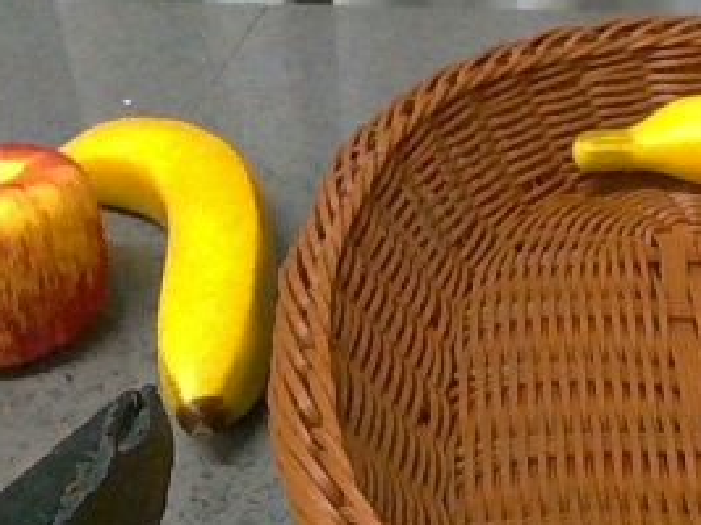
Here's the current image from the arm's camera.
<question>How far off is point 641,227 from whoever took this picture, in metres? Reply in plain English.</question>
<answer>Point 641,227 is at a depth of 0.387 metres.</answer>
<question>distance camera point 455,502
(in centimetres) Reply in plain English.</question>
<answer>Point 455,502 is at a depth of 28.5 centimetres.</answer>
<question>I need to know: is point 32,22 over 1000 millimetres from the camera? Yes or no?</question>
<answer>No</answer>
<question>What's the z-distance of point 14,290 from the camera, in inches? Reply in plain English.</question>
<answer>From the viewpoint of this photo, point 14,290 is 13.6 inches away.</answer>
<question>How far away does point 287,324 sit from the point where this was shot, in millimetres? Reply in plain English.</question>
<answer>Point 287,324 lies at roughly 269 millimetres from the camera.</answer>
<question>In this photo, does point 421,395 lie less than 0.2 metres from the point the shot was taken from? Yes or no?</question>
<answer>No</answer>
